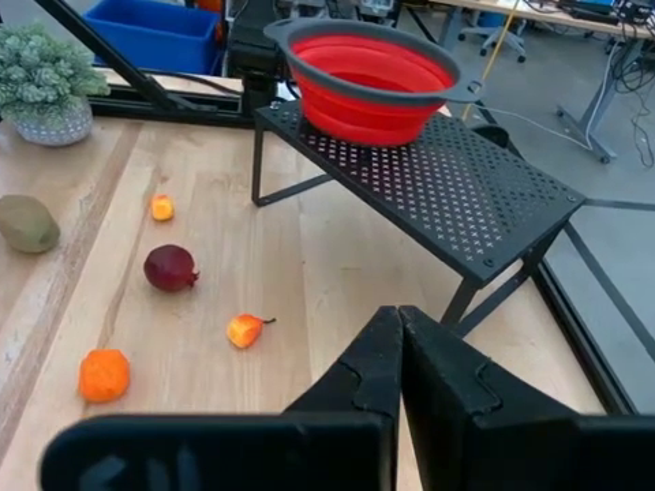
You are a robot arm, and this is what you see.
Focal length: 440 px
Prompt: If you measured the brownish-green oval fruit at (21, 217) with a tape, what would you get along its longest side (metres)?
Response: 0.072 metres

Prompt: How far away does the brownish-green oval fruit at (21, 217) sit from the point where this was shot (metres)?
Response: 0.445 metres

